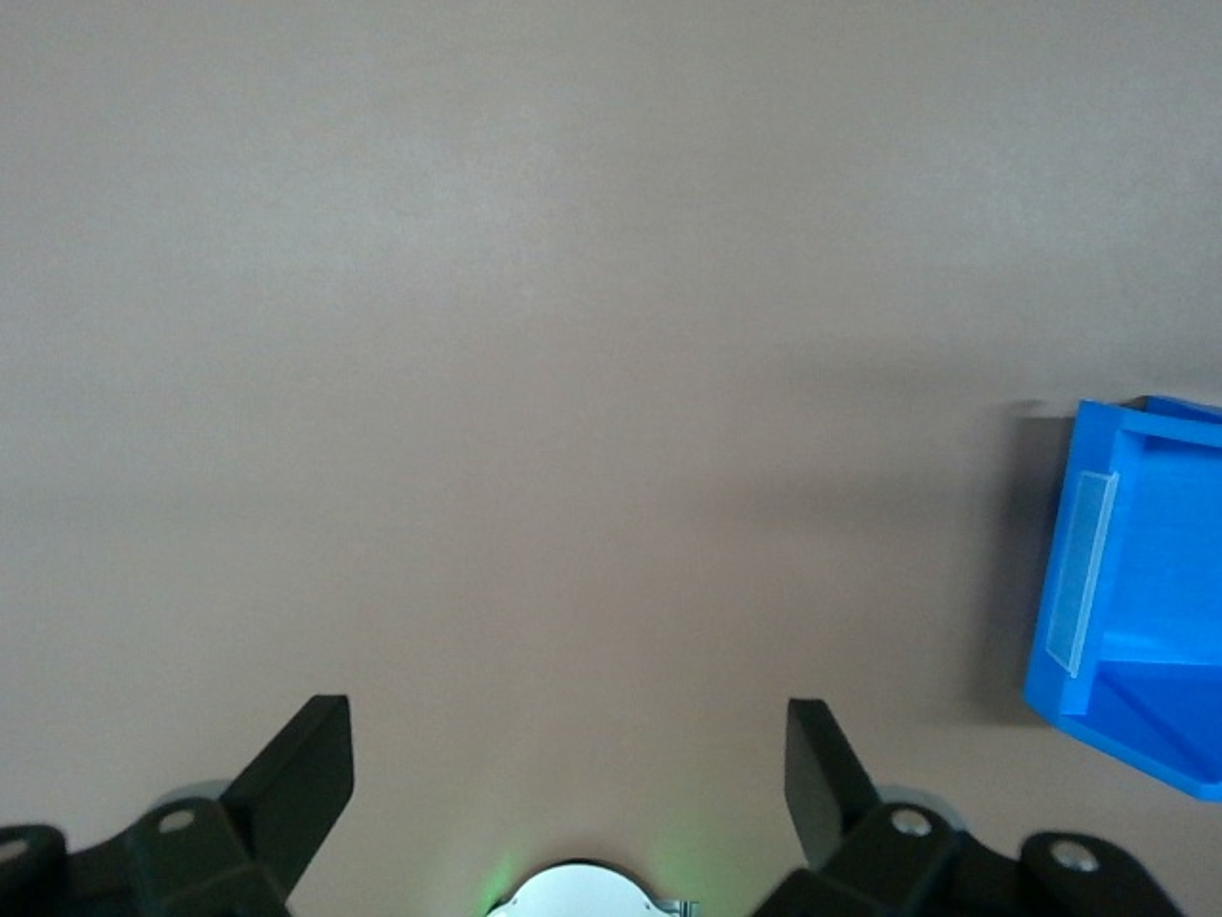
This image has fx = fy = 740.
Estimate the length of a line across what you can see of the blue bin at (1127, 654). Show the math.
Actual span: about 24.9 cm
Opposite edges: (1123, 407), (1123, 759)
Span in the image = 759 - 407 = 352 px
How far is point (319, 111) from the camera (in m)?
0.55
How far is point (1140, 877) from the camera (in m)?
0.09
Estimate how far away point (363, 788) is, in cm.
68.7
